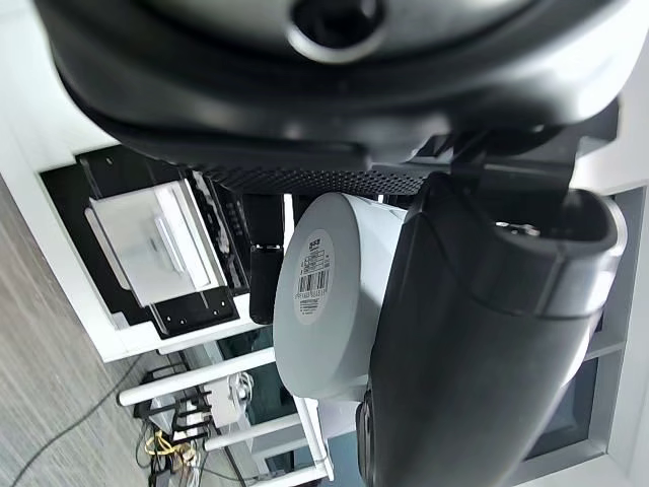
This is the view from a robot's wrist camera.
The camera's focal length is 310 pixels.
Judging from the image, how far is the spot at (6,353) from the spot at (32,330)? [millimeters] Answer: About 111 mm.
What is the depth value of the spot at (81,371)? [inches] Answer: About 43.4 in.
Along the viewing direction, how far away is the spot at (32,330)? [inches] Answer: About 37.7 in.
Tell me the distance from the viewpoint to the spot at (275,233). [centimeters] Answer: About 14.4 cm.
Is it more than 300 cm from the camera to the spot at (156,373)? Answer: No.
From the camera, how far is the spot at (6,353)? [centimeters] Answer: About 85.8 cm.
